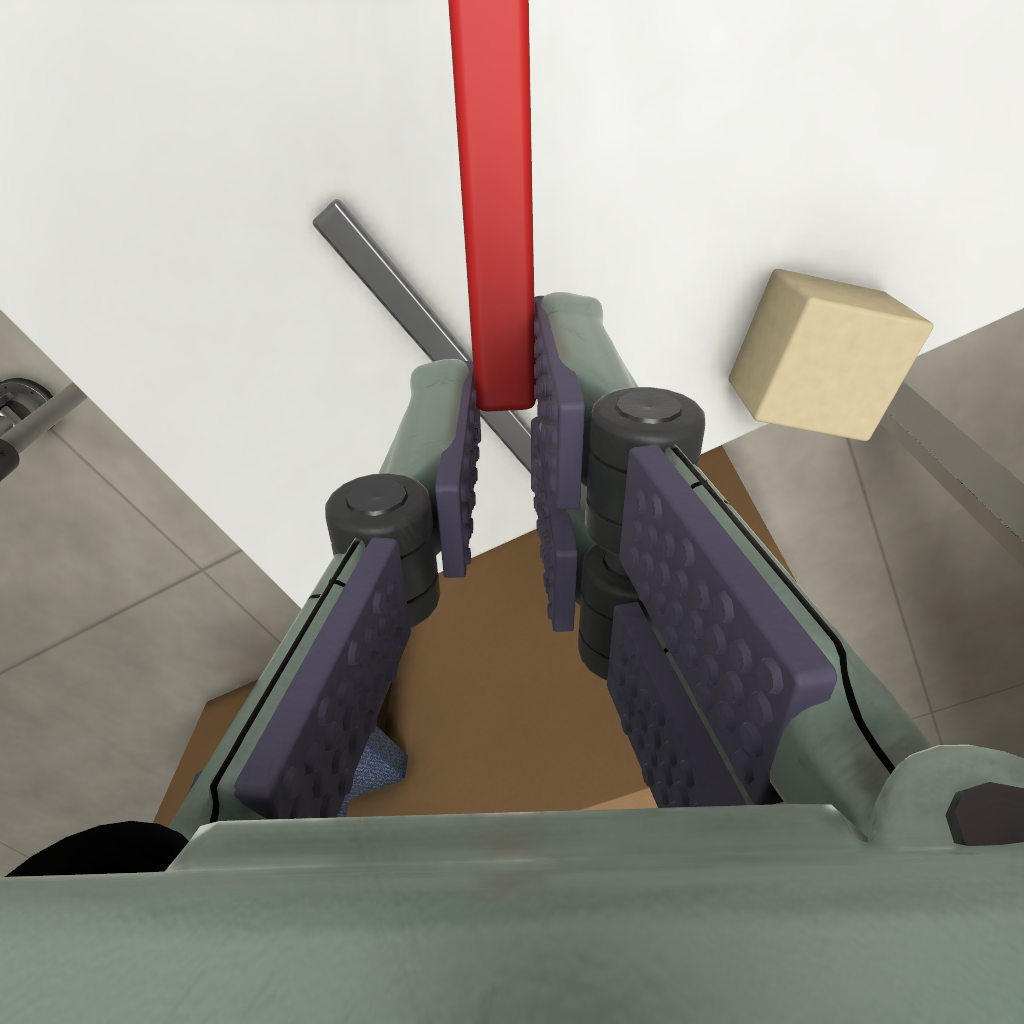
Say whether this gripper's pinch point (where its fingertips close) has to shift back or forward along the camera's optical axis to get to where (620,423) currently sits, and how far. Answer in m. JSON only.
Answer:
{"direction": "back", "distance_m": 0.045}

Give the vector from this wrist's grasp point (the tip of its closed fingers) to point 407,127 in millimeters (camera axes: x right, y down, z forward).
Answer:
(-36, -123, 112)

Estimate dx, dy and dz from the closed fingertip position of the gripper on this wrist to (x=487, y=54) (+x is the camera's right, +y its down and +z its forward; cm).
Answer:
(-0.3, -5.5, -2.7)

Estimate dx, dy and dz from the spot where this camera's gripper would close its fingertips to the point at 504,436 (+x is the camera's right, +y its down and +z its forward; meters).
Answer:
(-0.002, -0.020, 0.177)

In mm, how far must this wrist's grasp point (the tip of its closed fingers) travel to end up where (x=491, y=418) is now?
174

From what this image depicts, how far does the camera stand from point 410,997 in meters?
0.03

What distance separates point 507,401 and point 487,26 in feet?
0.20

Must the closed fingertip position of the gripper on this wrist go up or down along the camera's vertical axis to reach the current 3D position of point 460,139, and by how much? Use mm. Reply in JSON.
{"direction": "up", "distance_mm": 46}

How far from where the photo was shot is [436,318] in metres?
0.28

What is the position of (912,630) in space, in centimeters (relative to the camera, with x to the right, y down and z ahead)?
(87.2, 25.8, 147.0)

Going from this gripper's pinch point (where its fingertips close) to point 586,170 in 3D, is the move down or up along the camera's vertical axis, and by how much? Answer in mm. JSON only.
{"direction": "up", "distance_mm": 112}

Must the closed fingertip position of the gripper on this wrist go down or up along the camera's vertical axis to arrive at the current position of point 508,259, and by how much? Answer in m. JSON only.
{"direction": "up", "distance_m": 0.030}

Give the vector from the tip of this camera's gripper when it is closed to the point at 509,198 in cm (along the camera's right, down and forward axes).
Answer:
(0.1, -3.8, -1.7)

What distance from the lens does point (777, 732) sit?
56 mm

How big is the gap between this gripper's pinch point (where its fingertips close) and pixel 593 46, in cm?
17.6

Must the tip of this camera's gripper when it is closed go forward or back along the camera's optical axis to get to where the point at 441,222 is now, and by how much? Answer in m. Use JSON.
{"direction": "forward", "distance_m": 0.130}

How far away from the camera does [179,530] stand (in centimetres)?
129.1

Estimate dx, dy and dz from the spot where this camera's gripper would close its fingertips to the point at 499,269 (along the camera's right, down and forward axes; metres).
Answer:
(-0.001, -0.029, -0.011)
